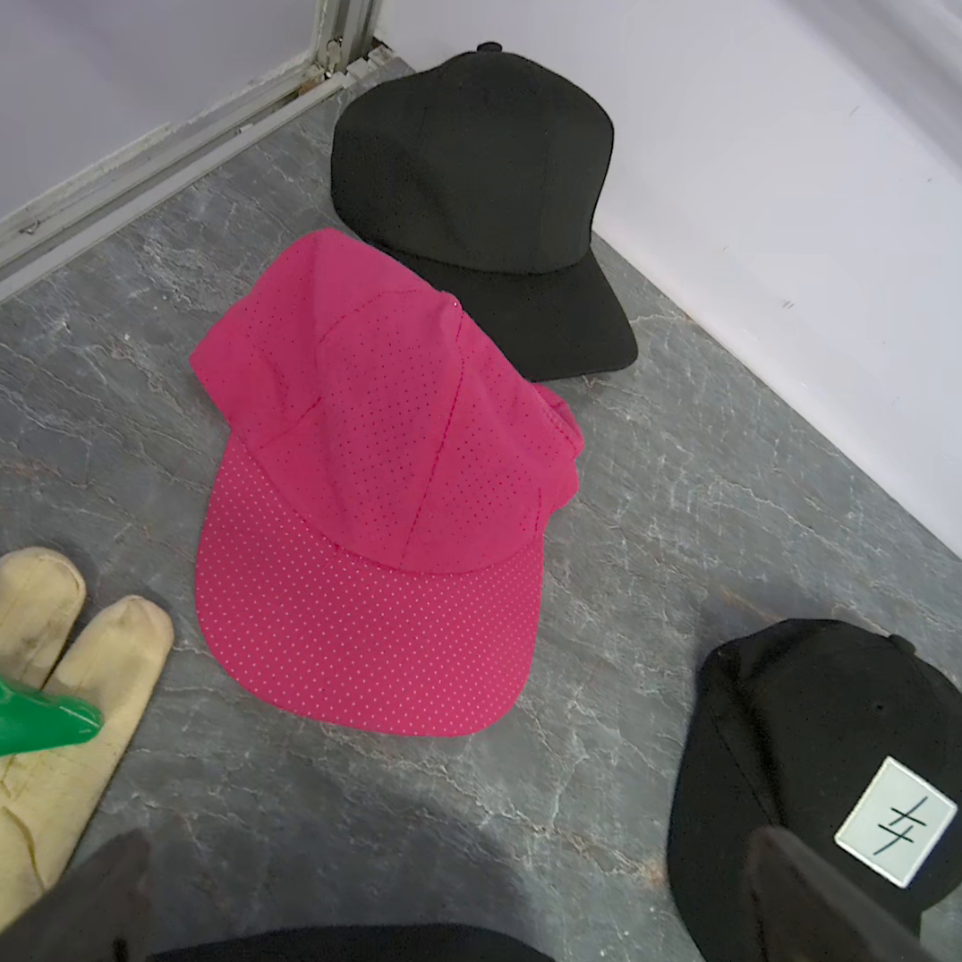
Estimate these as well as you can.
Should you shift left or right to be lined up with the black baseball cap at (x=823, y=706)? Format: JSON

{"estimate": "right"}

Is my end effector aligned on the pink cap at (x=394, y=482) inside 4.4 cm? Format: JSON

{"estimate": true}

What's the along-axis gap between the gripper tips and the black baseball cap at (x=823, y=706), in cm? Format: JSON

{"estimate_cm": 17.6}

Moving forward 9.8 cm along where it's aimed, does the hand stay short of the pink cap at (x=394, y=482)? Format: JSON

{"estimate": true}

